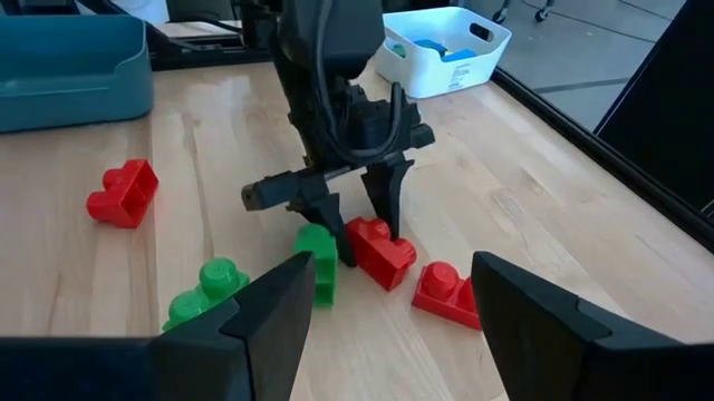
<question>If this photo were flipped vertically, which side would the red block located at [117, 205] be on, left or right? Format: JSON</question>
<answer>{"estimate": "left"}</answer>
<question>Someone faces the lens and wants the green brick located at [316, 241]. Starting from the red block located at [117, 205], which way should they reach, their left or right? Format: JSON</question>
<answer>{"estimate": "left"}</answer>
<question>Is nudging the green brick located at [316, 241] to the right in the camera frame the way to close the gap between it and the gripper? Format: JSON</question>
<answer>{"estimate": "yes"}</answer>
